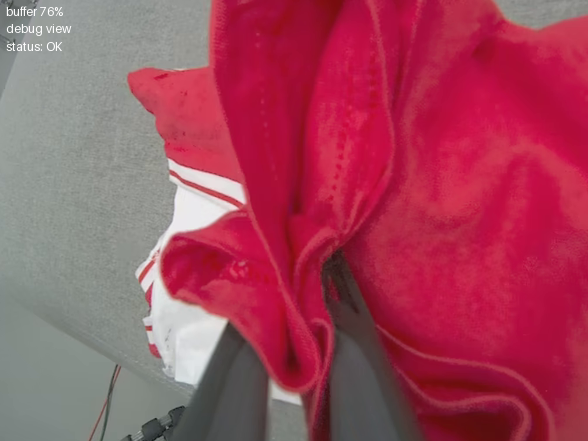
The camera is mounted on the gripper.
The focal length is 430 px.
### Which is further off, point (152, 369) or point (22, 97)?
Point (22, 97)

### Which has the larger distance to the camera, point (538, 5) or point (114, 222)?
Point (114, 222)

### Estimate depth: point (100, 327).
32 cm

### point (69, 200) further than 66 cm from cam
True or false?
False

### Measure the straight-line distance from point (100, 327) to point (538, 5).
33 cm

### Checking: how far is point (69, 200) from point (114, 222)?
7 cm

